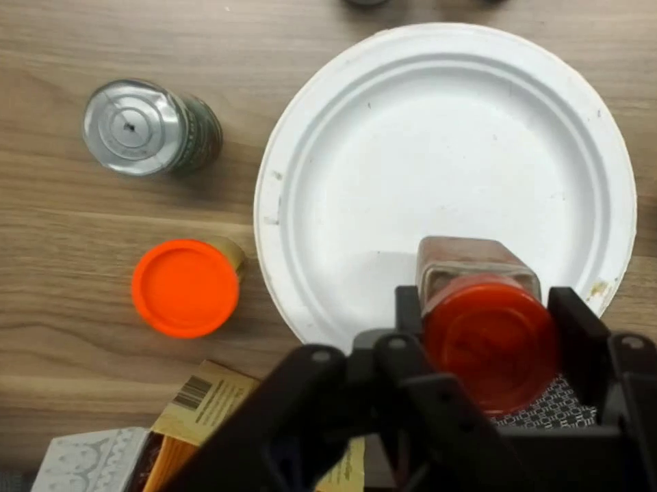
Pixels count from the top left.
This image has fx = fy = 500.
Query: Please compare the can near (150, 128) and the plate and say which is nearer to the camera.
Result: the can
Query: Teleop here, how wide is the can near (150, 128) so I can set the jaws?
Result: 4 centimetres
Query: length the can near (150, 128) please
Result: 7 centimetres
